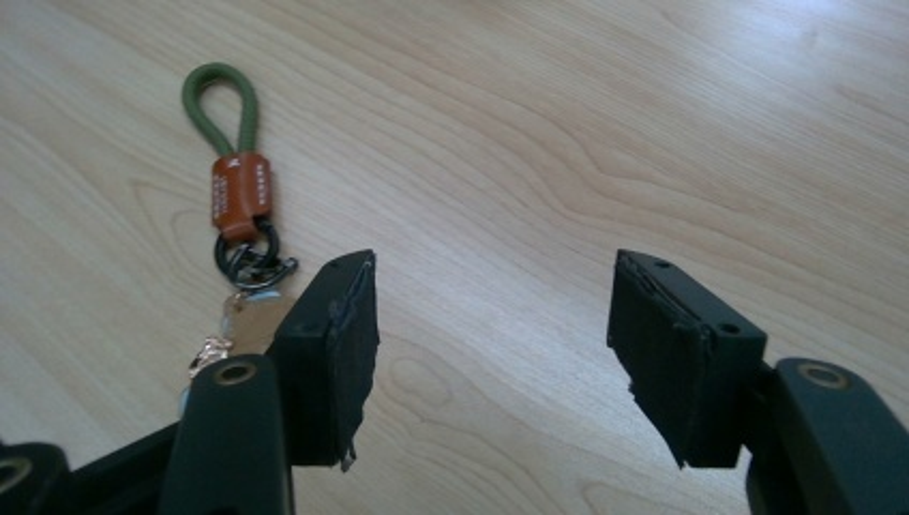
1. Hey, quick question: would the orange-brown tag be too wide for the gripper if the fingers open to 10 millimeters? True or false?
True
2. To reach the orange-brown tag, which vertical direction in the picture must the keychain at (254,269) travel?
Up
